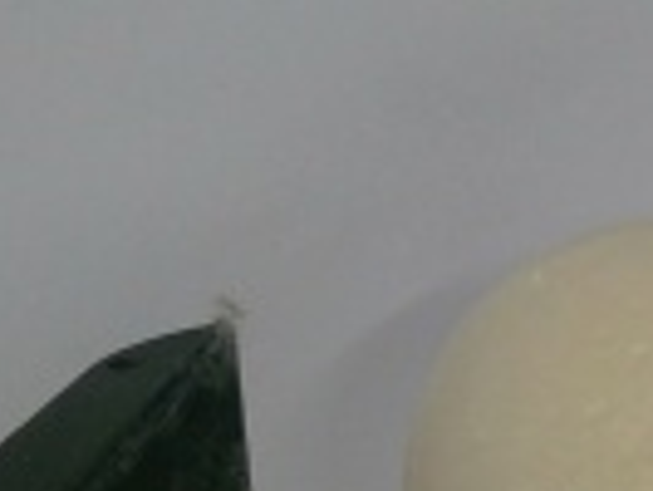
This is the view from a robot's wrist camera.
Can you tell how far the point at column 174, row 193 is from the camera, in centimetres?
Depth: 17.9 centimetres.
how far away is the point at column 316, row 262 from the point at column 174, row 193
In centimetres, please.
It comes to 2.7 centimetres.
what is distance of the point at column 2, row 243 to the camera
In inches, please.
That's 7.0 inches.
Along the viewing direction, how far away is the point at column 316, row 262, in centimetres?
Depth: 16.7 centimetres.
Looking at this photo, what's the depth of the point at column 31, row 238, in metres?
It's about 0.179 metres away.
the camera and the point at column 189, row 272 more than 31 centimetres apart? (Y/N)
N.
